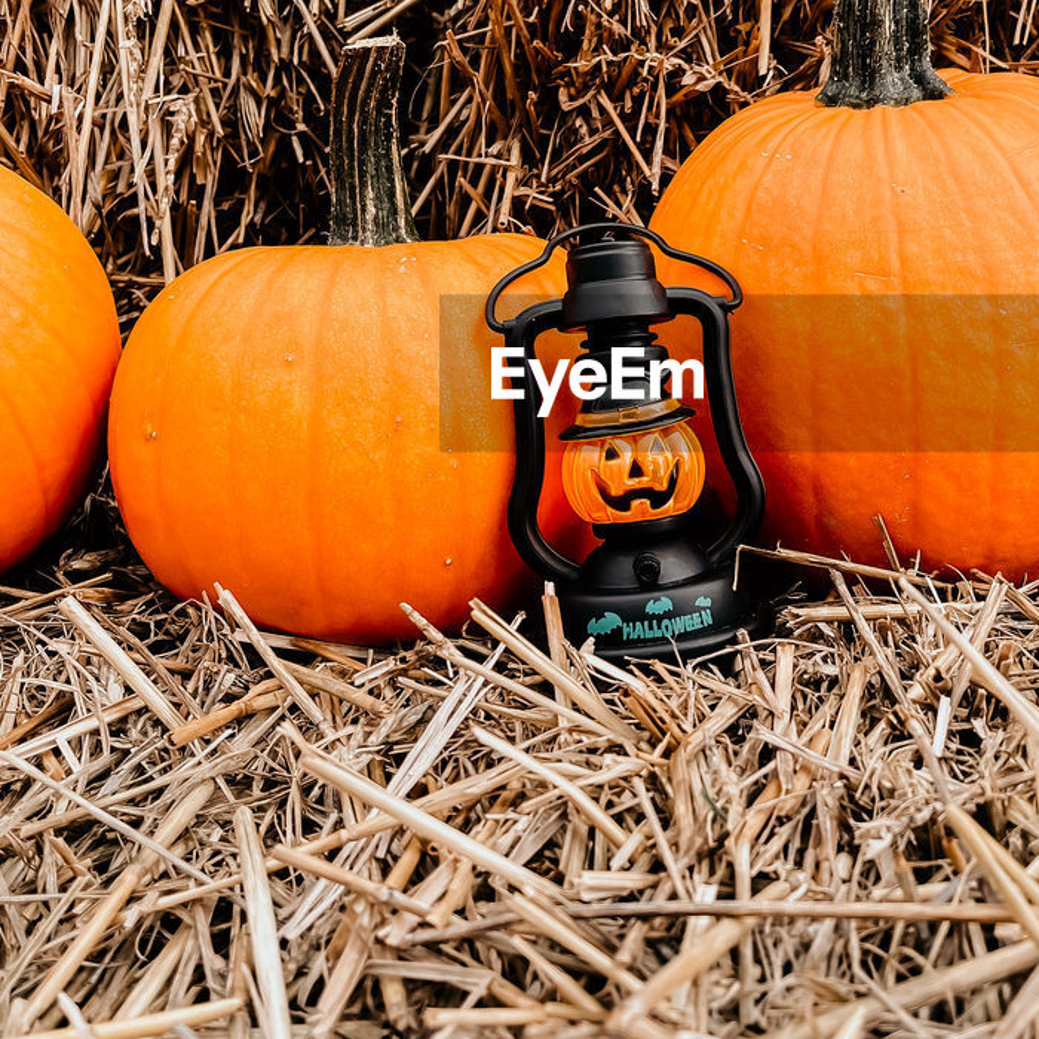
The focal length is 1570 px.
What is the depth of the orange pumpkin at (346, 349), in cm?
48.4
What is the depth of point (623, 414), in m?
0.47
